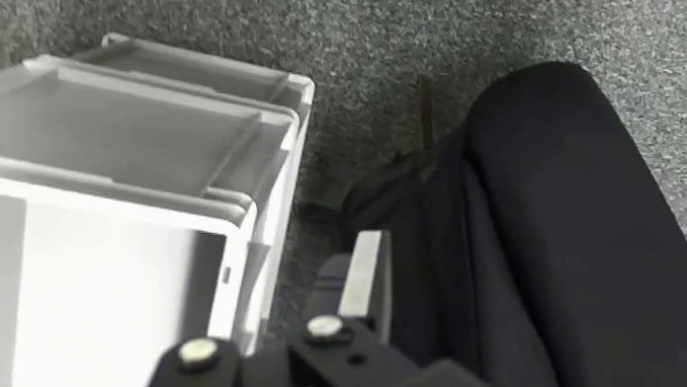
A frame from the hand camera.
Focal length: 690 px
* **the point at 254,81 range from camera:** 126.8 cm.
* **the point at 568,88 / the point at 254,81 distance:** 60.0 cm.
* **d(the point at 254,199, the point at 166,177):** 10.0 cm.
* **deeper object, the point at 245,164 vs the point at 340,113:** The point at 340,113.
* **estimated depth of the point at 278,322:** 156.4 cm.
